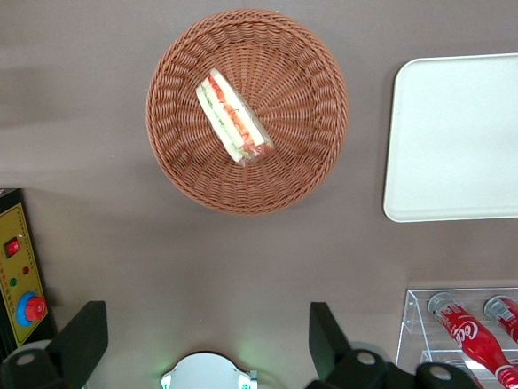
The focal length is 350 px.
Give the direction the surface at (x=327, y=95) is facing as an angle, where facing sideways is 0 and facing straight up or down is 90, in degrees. 27
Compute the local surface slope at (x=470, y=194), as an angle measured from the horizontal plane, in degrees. 1
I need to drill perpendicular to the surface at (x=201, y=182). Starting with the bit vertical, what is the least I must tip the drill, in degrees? 58
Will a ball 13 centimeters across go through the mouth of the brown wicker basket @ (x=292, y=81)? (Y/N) Y
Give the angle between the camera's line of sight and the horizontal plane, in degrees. 71
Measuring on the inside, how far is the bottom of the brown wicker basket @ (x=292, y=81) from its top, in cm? 4
